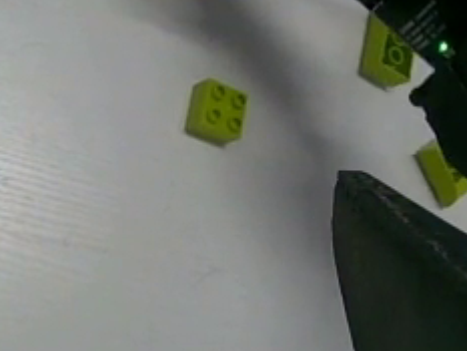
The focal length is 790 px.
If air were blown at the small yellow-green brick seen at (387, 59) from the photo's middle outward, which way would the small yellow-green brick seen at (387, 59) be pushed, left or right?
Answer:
right
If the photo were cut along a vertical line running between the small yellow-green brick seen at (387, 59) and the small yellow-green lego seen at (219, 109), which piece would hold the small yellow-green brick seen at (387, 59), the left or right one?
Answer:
right
